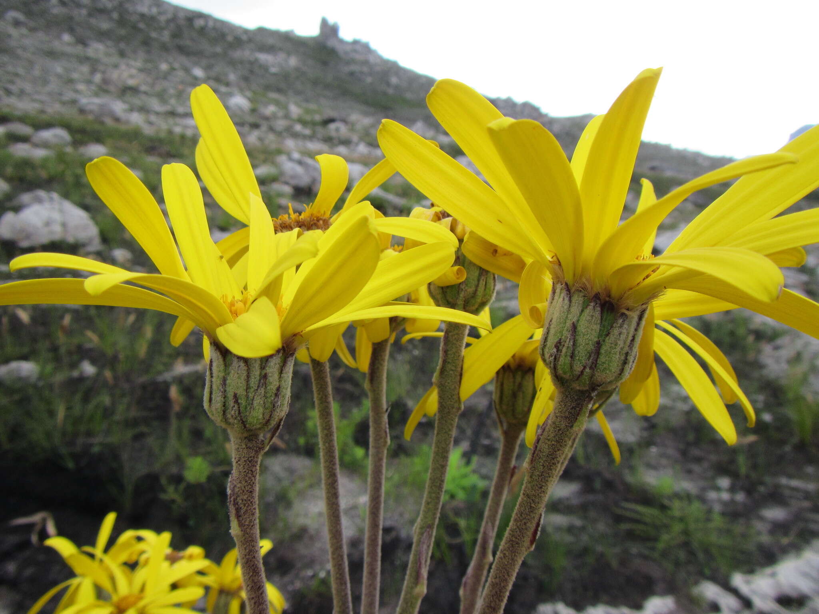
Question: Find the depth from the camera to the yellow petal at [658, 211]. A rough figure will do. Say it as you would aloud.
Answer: Seven centimetres.

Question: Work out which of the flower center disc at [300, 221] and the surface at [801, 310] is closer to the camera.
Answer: The surface at [801, 310].

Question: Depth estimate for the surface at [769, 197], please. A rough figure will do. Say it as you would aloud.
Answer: Eight centimetres.

